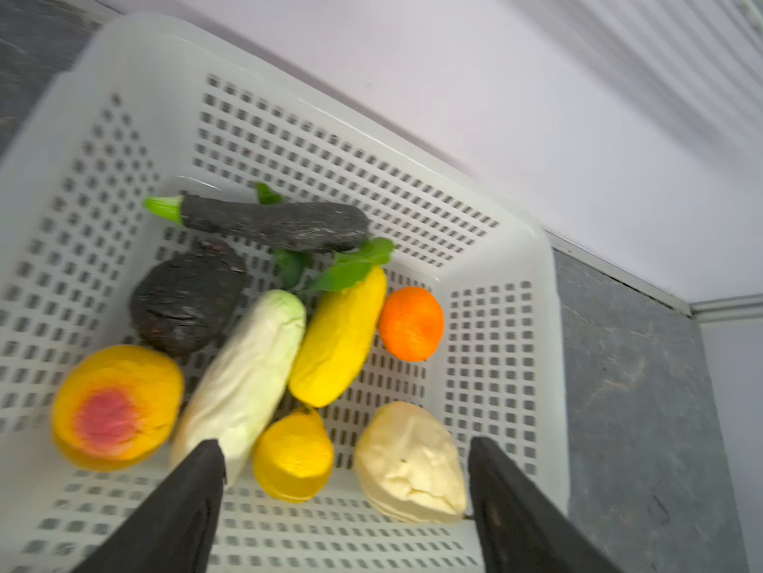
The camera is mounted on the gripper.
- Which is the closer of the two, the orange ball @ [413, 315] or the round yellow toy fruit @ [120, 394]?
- The round yellow toy fruit sits closer.
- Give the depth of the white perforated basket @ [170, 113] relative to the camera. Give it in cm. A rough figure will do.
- The camera is 22 centimeters from the white perforated basket @ [170, 113].
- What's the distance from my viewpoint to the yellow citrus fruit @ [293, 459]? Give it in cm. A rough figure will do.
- Roughly 21 centimeters.
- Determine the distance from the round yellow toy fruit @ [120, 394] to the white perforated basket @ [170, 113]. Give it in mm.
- Around 164 millimeters, point to point.
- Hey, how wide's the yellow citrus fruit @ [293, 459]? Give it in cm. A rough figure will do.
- 5 centimeters
